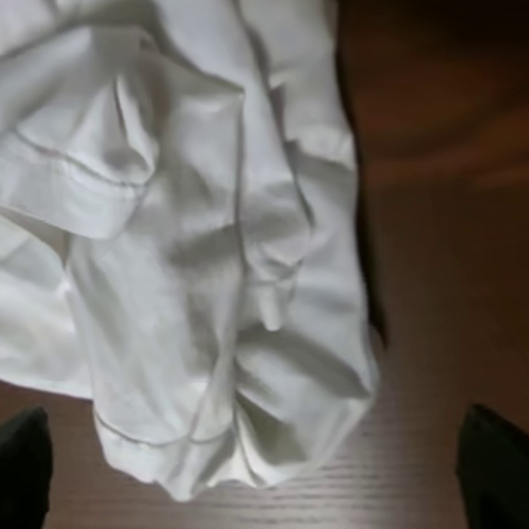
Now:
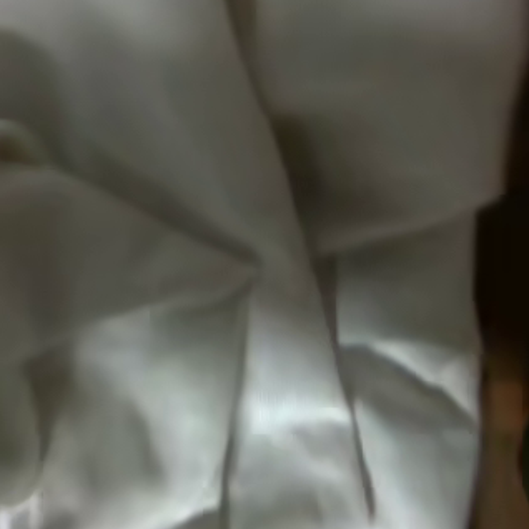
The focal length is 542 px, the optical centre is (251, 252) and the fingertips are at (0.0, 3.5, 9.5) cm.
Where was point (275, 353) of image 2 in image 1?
[256, 142]
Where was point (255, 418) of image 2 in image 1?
[249, 179]
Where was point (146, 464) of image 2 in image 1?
[202, 189]
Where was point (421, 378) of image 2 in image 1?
[323, 163]
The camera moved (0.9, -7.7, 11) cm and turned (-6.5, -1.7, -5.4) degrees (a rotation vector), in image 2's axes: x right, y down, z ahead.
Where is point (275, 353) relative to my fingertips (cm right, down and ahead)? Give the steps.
Match in image 1: (256, 142)
Lens distortion: small
Corrected for the turn = (256, 142) rotated by (6.5, 1.7, 5.4) degrees = (286, 78)
Disparity in y = 78 - 353 = -275 px
Pixels from centre = 78 - 252 = -174 px
Depth = (focal length * move down - pixels from centre * move ahead) / disparity = (542 * (-7.7) - (-174) * 11) / (-275) = (-4173.4 - (-1914)) / (-275) = -2259.4 / (-275) = 8.2 cm
Right of the camera = (x - centre x) * depth / focal length = (275 - 251) * 8.2 / 542 = 0.4 cm
Down from the camera = (y - centre y) * depth / focal length = (353 - 252) * 8.2 / 542 = 1.5 cm
Offset = (right, down, depth) - fingertips = (0.4, 1.5, 8.2) - (0.0, 3.5, 9.5) = (0.4, -2.0, -1.3) cm
Is that point where the fingertips would close? no
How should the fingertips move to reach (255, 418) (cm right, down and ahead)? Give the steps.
Match in image 1: (249, 179)
Lens distortion: small
Corrected for the turn = (249, 179) rotated by (6.5, 1.7, 5.4) degrees = (275, 116)
Disparity in y = 116 - 418 = -302 px
Pixels from centre = 116 - 252 = -136 px
Depth = (focal length * move down - pixels from centre * move ahead) / disparity = (542 * (-7.7) - (-136) * 11) / (-302) = (-4173.4 - (-1496)) / (-302) = -2677.4 / (-302) = 8.9 cm
Right of the camera = (x - centre x) * depth / focal length = (255 - 251) * 8.9 / 542 = 0.1 cm
Down from the camera = (y - centre y) * depth / focal length = (418 - 252) * 8.9 / 542 = 2.7 cm
Offset = (right, down, depth) - fingertips = (0.1, 2.7, 8.9) - (0.0, 3.5, 9.5) = (0.1, -0.8, -0.6) cm
Is that point where the fingertips would close? yes
